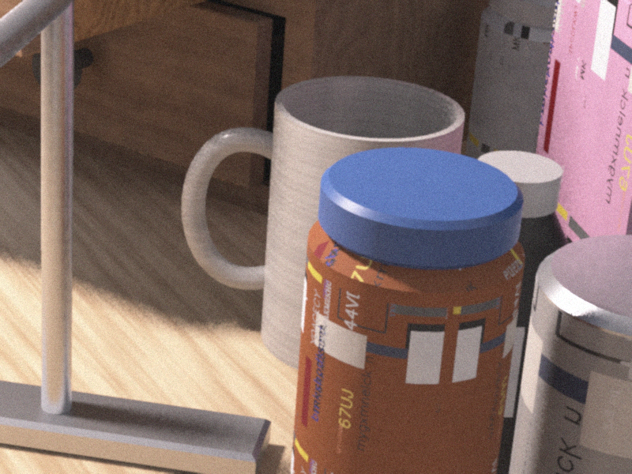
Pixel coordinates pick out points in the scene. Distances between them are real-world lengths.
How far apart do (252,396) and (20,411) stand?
0.096 m

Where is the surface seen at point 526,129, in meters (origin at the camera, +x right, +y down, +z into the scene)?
(0.109, -0.056, 0.839)

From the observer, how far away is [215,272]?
27.10 inches

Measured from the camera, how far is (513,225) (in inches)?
18.04

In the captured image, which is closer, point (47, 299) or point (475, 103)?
point (47, 299)

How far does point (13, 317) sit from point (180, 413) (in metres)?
0.122

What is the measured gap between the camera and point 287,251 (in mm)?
660

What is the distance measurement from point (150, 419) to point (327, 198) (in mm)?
180

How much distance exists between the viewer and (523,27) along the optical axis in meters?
0.826

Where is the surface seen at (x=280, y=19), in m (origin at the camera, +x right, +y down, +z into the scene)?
(-0.023, -0.142, 1.058)

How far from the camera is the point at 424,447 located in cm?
46.9

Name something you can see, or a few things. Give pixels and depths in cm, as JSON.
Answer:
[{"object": "jar", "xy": [408, 315], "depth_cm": 45.1}]

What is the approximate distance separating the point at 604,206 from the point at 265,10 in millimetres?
225

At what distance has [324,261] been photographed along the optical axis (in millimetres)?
461

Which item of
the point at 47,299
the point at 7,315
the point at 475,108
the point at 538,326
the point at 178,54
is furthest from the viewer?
the point at 475,108

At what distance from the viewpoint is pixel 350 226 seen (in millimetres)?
452

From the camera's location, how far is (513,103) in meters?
0.838

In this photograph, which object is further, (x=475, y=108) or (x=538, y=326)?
(x=475, y=108)
